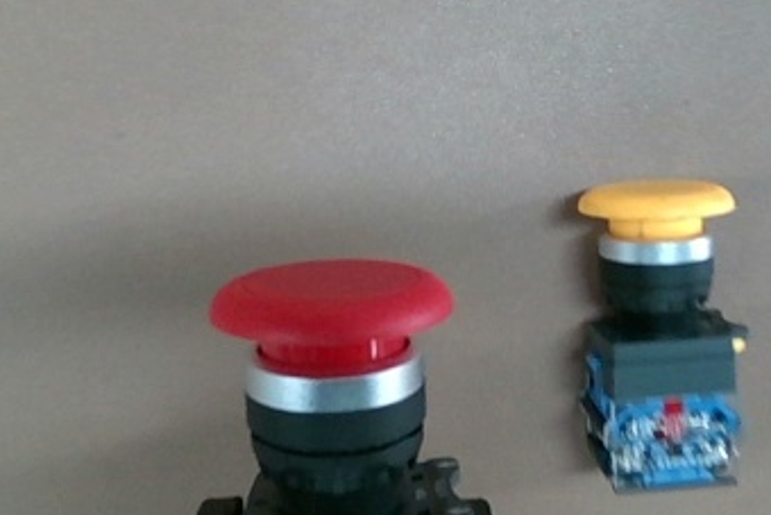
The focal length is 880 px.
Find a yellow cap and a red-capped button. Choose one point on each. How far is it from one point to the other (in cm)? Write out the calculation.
Yellow cap: at (640, 209), depth ≈ 21.8 cm
Red-capped button: at (323, 318), depth ≈ 13.0 cm
Difference in the image plane ≈ 7.3 cm
Depth difference = 21.8 − 13.0 = 8.8 cm
Total distance = √(difference in the image plane² + depth difference²) = √(7.3² + 8.8²) = 11.4 cm
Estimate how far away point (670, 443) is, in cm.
22.3
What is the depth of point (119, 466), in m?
0.247
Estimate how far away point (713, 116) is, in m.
0.244
